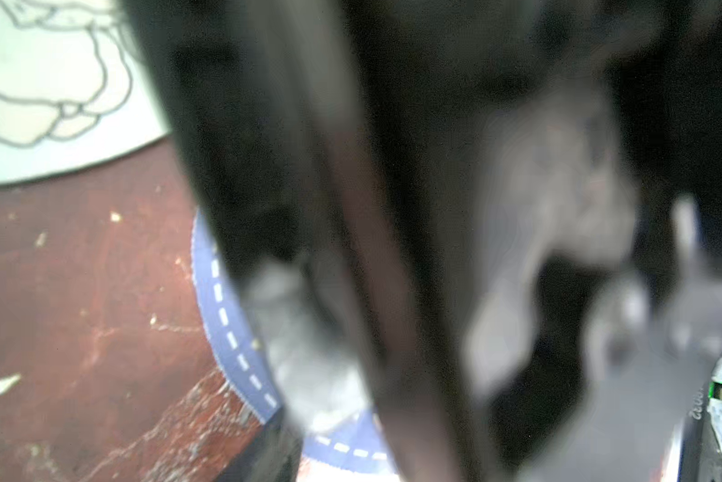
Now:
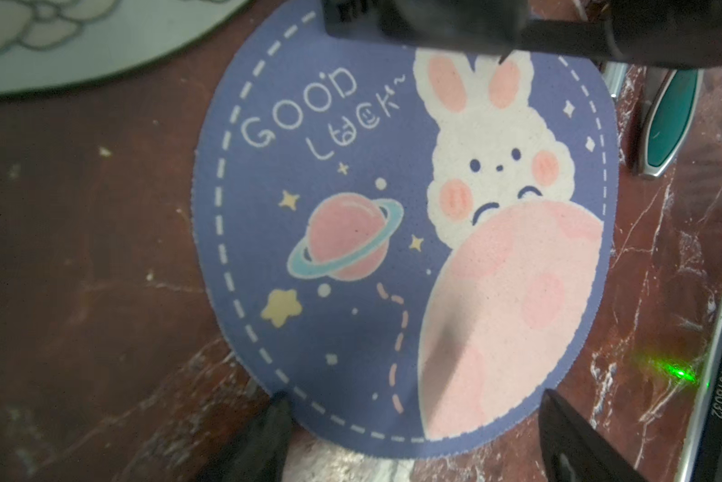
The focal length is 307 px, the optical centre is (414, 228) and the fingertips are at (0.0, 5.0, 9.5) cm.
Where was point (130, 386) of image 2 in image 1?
[135, 420]
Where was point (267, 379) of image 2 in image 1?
[258, 404]
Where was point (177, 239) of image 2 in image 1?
[176, 285]
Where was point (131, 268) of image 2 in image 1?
[137, 314]
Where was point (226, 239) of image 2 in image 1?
[220, 279]
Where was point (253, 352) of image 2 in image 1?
[245, 379]
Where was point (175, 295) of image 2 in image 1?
[175, 335]
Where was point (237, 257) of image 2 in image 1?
[230, 295]
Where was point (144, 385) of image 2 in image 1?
[147, 418]
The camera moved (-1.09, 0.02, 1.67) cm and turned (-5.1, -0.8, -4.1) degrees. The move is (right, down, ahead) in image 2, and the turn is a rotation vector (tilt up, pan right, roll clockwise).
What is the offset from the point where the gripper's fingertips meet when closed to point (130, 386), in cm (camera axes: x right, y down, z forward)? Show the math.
Match in image 1: (135, 420)
Lens distortion: small, but non-square pixels can throw off triangulation
Depth ≈ 8.3 cm
Right of the camera ≈ -7.7 cm
Down from the camera ≈ 4.0 cm
From the fingertips = (right, down, depth) - fingertips = (-7.7, 4.0, 8.3) - (0.0, 5.0, 9.5) = (-7.7, -1.0, -1.2) cm
Would closing now pinch that exact spot? no
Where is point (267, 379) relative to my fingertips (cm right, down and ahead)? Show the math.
Match in image 1: (258, 404)
Lens distortion: small, but non-square pixels can throw off triangulation
Depth ≈ 9.5 cm
Right of the camera ≈ -4.5 cm
Down from the camera ≈ 4.4 cm
From the fingertips = (right, down, depth) - fingertips = (-4.5, 4.4, 9.5) - (0.0, 5.0, 9.5) = (-4.5, -0.6, 0.0) cm
Would closing now pinch that exact spot? maybe
